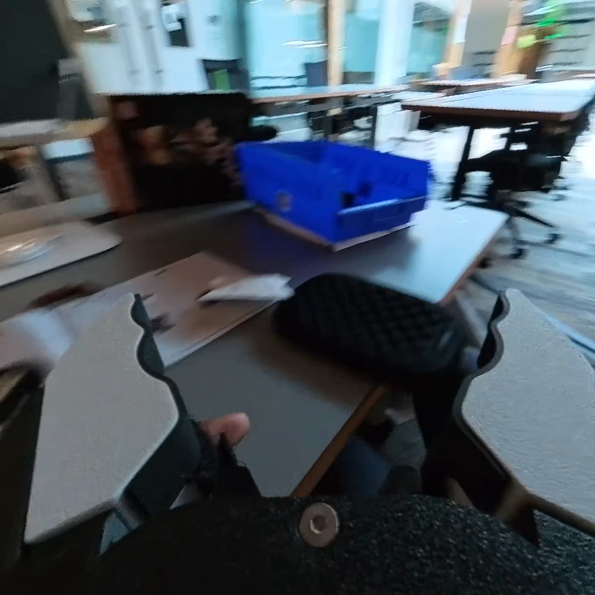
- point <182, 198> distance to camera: 0.66 metres
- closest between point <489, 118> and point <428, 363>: point <428, 363>
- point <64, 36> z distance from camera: 0.44 metres
